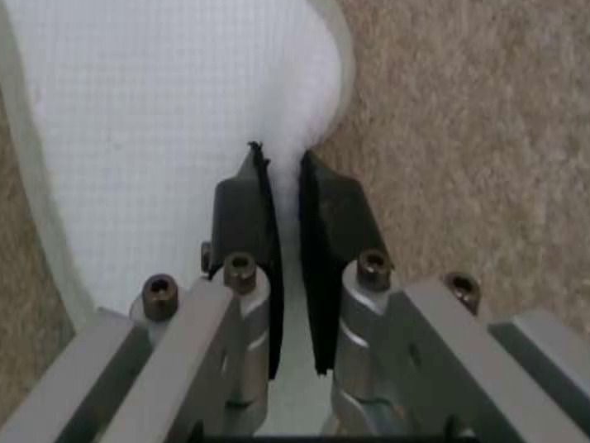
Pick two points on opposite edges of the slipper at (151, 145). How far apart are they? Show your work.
Real size ~ 12.4 cm
Edges: (24, 184), (352, 85)
Apparent size = sqrt((352 - 24)**2 + (184 - 85)**2) = 343 px
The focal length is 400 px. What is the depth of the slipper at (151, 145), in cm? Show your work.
Distance = focal length * real size / apparent size = 400 * 12.4 / 343 = 14.5 cm
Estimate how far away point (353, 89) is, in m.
0.16
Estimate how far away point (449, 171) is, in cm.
14.9
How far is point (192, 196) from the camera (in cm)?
14.2
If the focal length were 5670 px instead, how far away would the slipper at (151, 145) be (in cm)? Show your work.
Distance = focal length * real size / apparent size = 5670 * 12.4 / 343 = 205.0 cm
